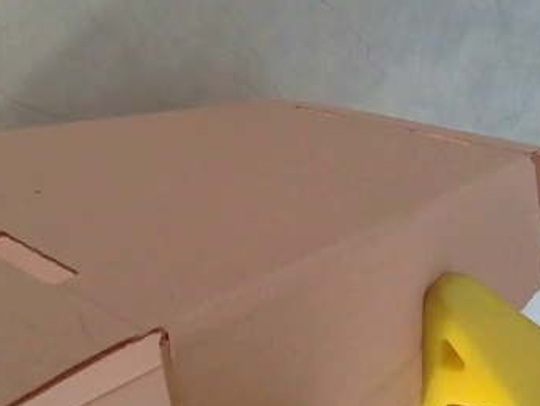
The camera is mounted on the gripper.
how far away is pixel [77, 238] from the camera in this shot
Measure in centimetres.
About 10.1 centimetres.
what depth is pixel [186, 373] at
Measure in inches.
Its depth is about 3.0 inches.
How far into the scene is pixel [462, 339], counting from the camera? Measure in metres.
Somewhere near 0.118 metres.
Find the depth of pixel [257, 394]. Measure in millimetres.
About 86 millimetres from the camera.
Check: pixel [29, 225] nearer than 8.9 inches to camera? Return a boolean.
true
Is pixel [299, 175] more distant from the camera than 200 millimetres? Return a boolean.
false
